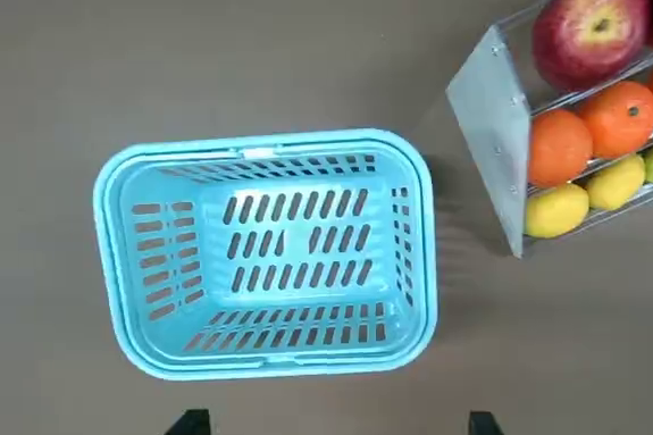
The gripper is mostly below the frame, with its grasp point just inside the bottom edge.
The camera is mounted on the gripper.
1. Going by the picture from the wrist, should the gripper shift up or shift down to point at the apple @ (586, 36)?
up
2. The apple @ (586, 36): how far in front of the fingers, along the direction the hand points in inches? Round it.
approx. 7 inches
3. Could you tell me how far to the left or right the apple @ (586, 36) is from the fingers in inches? Round it.
6 inches right
